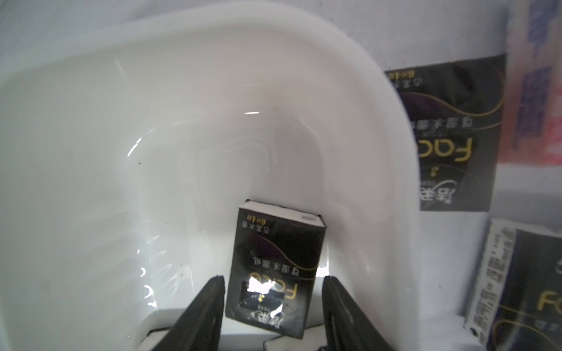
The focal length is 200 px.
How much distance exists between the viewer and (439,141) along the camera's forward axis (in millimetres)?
87

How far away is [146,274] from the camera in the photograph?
14.0 cm

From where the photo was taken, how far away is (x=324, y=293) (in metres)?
0.094

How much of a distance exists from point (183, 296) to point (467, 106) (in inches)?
7.49

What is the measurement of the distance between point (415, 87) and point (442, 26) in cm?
4.3

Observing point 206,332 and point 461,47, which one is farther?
point 461,47

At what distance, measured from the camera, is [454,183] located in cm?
8.9

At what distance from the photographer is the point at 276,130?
0.116 m

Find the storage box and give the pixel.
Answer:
[380, 128]

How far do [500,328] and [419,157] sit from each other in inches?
3.44

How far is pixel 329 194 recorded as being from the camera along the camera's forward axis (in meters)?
0.119

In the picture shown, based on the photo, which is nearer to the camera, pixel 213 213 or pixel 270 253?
pixel 270 253

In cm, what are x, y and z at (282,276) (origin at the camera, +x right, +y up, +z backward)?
(0.4, -5.0, -10.4)

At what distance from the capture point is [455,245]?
0.366 ft

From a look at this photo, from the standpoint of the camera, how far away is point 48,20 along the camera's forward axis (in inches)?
5.10

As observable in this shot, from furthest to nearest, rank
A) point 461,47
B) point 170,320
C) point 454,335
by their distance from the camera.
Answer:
1. point 170,320
2. point 454,335
3. point 461,47

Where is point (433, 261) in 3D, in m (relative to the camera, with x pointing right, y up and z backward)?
(0.093, -0.047, -0.115)

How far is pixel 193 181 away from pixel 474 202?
0.149 metres
